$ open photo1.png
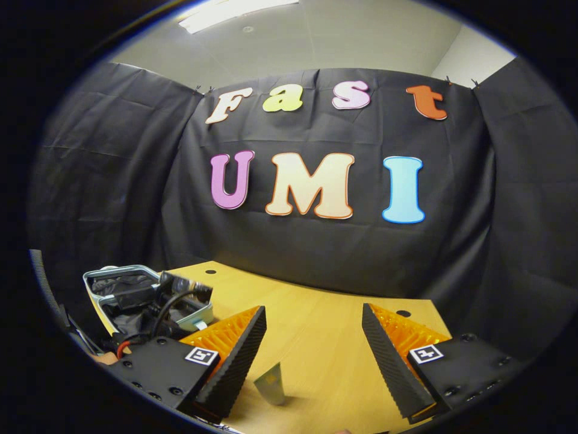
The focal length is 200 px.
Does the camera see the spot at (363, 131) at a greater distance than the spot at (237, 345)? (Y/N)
Y
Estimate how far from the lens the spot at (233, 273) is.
86.0 cm
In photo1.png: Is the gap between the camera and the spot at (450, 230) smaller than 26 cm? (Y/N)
N
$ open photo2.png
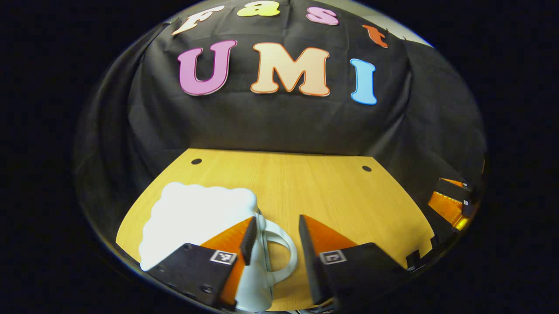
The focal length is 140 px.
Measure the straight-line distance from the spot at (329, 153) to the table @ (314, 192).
35.9 cm
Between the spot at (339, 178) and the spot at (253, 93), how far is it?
55.8 cm
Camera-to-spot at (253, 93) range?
53.4 cm
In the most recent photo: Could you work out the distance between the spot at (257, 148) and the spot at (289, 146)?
16.6 cm
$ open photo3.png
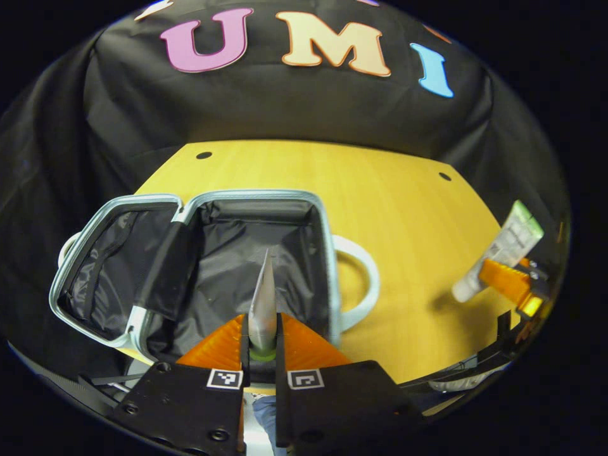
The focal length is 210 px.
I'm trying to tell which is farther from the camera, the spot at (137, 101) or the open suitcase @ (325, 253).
the spot at (137, 101)
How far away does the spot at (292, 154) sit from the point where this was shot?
59.0 cm
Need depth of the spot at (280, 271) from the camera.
29.6 cm
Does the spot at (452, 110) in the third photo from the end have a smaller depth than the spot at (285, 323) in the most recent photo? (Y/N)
N
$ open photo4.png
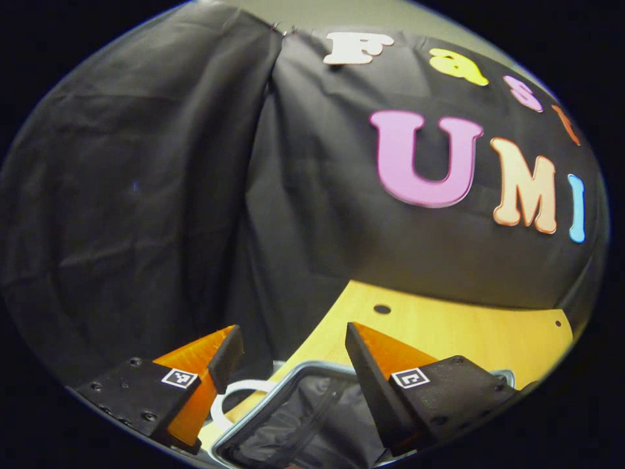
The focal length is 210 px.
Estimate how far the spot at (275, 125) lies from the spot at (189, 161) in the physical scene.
31.5 cm
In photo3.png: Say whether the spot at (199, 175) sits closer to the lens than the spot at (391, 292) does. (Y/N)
N
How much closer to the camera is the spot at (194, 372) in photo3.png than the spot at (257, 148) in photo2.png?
66.2 cm
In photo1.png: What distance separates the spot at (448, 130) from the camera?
56.5 cm
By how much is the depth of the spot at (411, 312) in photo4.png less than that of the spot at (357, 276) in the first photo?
19.6 cm
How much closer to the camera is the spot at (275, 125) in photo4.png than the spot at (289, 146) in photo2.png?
13.4 cm
